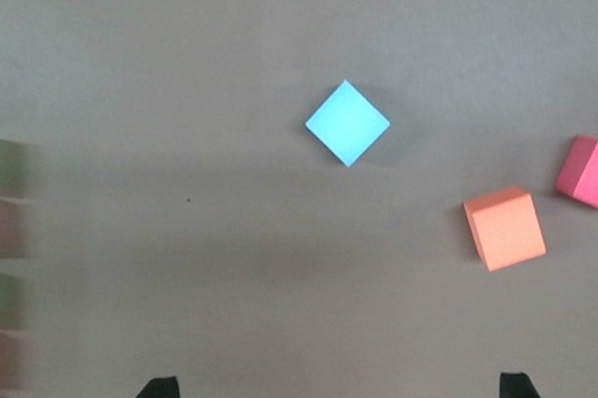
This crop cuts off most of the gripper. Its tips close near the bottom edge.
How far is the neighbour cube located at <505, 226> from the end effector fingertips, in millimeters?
399 mm
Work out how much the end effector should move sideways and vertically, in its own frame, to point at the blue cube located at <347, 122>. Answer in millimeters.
left: 14 mm and up: 81 mm
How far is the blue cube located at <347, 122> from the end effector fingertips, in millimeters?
381 mm
